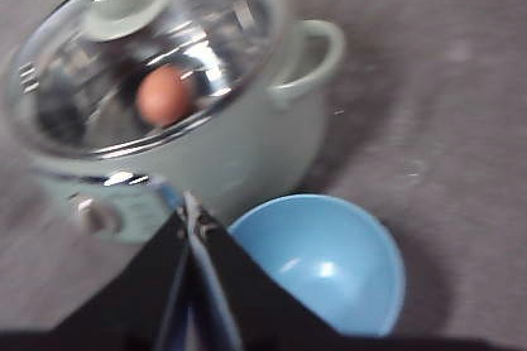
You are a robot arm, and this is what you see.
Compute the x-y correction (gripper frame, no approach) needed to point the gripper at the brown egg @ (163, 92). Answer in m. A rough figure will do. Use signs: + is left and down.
(+0.02, +0.08)

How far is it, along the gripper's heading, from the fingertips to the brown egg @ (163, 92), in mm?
333

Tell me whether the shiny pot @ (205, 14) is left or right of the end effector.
right

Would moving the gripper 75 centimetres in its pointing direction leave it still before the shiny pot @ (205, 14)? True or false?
false

